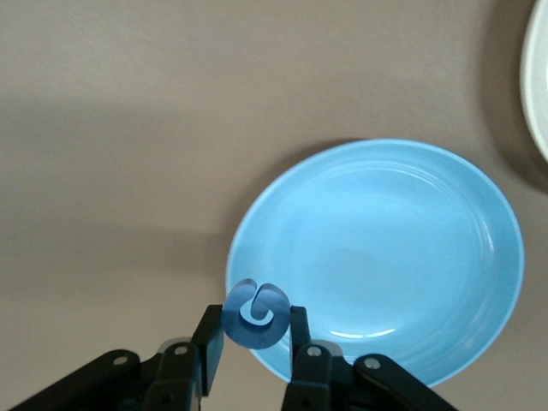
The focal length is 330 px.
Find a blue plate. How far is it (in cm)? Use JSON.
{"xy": [385, 235], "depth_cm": 23.4}
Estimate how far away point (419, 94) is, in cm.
21.0
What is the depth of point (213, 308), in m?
0.154
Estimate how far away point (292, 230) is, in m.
0.232
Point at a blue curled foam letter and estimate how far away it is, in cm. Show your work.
Location: (248, 334)
Edges: (244, 346), (267, 284)
Span in pixels = √((267 - 244)² + (346 - 284)²) = 66 px
Real span ≈ 3.0 cm
Depth = focal length · real span / span in pixels = 330 · 3.0 / 66 = 15.0 cm
